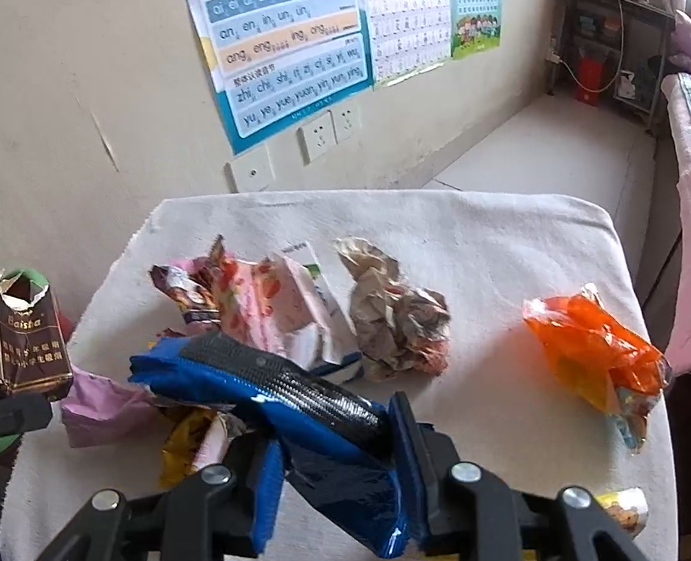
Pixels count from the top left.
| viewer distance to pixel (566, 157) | 1.27 m |
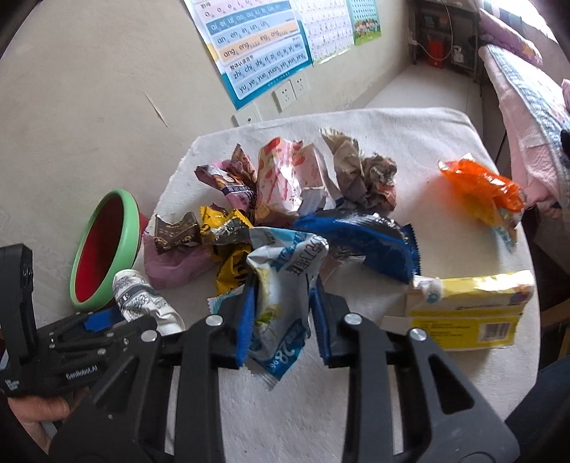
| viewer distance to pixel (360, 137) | 0.29 m |
